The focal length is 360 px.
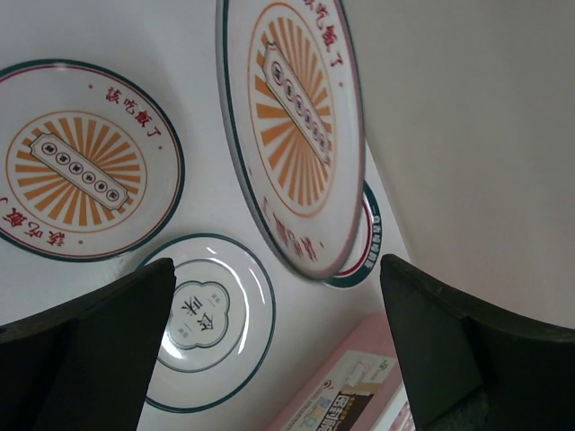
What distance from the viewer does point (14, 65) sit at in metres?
0.294

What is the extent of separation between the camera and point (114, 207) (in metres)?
0.334

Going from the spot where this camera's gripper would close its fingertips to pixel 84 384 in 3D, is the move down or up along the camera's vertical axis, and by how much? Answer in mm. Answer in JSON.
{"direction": "down", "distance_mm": 20}

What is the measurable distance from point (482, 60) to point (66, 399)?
20.28 inches

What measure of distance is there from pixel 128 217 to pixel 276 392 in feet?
0.892

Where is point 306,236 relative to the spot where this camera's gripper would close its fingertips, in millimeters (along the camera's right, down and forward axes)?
(14, -10, 35)

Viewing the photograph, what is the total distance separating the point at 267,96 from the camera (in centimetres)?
16.1

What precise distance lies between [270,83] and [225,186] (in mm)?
258

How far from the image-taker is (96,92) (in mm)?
332

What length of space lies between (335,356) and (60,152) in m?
0.397

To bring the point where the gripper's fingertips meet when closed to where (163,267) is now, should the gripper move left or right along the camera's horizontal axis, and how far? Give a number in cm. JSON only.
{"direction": "left", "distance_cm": 4.3}

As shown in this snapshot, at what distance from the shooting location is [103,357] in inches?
3.63

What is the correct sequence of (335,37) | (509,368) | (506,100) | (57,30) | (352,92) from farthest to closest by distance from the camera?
(506,100) > (57,30) > (352,92) > (335,37) > (509,368)

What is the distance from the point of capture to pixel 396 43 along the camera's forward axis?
1.624 feet

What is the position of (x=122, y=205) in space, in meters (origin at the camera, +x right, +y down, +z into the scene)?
(-0.160, -0.012, 0.339)

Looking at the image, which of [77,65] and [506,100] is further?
[506,100]

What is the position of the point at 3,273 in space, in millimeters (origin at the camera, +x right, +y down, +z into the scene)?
(-228, 44, 280)

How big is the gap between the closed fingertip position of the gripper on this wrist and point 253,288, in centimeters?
28.3

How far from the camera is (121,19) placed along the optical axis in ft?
1.163

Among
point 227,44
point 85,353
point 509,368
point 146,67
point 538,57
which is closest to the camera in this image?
point 509,368

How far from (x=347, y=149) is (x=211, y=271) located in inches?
8.69

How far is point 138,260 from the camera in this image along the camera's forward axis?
34.5cm

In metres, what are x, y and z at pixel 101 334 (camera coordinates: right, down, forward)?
(-0.049, 0.030, 0.091)

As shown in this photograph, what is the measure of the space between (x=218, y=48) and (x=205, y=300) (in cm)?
29.6

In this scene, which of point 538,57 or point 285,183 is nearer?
point 285,183

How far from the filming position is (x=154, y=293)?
0.415ft

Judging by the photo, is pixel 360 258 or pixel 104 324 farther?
pixel 360 258
